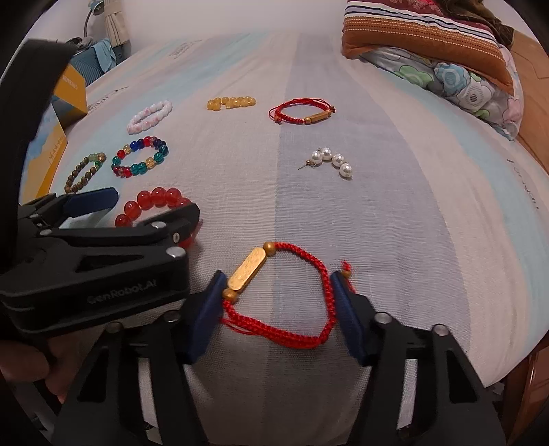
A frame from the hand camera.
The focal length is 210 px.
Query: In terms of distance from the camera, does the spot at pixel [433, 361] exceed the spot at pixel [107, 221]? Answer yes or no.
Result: no
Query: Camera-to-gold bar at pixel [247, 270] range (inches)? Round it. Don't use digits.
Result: four inches
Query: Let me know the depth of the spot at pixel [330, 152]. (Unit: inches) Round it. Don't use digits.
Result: seven inches
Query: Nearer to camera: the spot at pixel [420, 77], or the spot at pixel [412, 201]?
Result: the spot at pixel [412, 201]
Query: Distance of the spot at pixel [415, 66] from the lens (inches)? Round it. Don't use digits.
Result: eighteen inches
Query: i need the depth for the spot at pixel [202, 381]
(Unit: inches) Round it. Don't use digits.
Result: three inches
